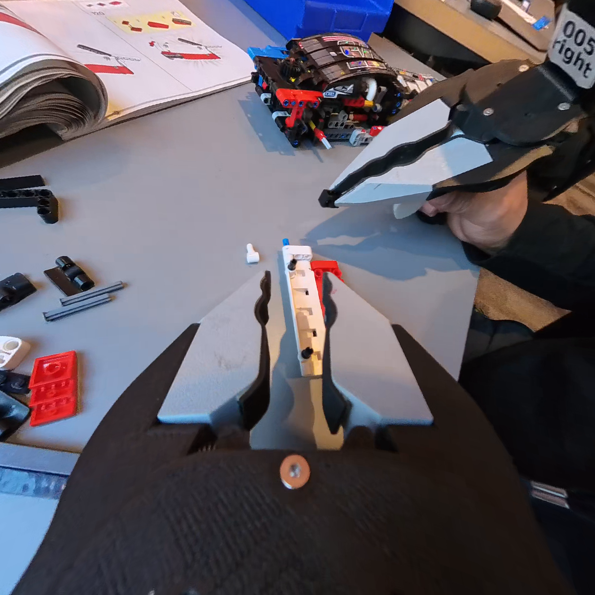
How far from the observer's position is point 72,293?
14.8cm

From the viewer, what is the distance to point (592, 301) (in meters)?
0.27

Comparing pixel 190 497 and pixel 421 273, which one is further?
pixel 421 273

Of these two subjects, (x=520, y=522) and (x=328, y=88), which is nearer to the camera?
(x=520, y=522)

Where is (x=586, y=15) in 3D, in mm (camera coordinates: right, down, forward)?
(152, -148, 131)

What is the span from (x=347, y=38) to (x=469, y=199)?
0.23 metres

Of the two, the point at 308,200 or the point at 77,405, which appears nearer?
the point at 77,405

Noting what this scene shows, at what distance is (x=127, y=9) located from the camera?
30.7cm

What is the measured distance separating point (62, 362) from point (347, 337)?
0.15m

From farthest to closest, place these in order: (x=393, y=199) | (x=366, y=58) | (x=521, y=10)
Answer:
1. (x=521, y=10)
2. (x=366, y=58)
3. (x=393, y=199)

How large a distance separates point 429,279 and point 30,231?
30.8cm

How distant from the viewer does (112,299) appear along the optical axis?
155mm

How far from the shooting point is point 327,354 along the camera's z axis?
0.270ft

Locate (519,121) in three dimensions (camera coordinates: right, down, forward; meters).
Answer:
(0.144, -0.114, 0.161)

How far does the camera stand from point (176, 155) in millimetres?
225

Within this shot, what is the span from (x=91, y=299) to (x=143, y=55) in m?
0.30

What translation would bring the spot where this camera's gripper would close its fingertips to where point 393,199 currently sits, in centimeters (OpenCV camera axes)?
(6.8, -5.4, 2.4)

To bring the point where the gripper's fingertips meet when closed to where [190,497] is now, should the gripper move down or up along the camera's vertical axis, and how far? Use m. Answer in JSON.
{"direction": "down", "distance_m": 0.052}

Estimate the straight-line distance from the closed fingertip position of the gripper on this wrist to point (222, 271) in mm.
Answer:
64

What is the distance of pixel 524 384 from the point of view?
211 millimetres

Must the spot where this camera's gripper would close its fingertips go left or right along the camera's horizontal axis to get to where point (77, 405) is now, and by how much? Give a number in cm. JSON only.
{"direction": "left", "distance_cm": 11.2}

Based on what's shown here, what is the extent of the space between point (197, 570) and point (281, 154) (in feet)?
0.98

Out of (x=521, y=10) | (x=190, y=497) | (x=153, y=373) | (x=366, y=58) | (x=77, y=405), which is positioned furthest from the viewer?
(x=521, y=10)

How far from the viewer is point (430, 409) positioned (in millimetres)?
65

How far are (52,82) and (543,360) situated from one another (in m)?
0.45

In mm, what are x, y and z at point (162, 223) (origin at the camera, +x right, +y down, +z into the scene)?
(-102, -56, 189)

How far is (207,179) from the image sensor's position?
8.72 inches
